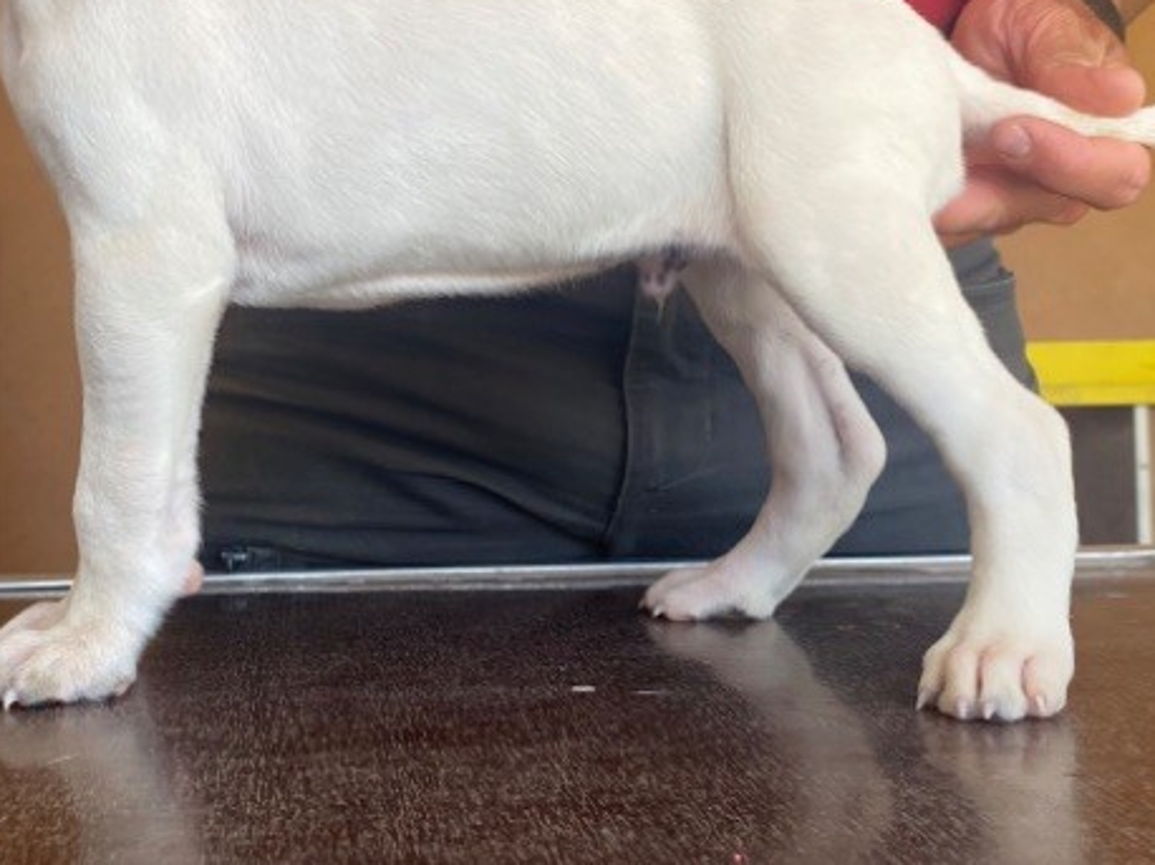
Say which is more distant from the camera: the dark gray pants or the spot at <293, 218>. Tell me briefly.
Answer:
the dark gray pants
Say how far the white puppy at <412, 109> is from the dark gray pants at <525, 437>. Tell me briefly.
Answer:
Around 25.7 cm, point to point.
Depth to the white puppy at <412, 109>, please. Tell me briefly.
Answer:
106.9 cm.
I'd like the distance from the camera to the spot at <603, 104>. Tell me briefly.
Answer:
About 106.8 cm.
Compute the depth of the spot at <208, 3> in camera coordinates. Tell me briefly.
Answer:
Approximately 106.5 cm.
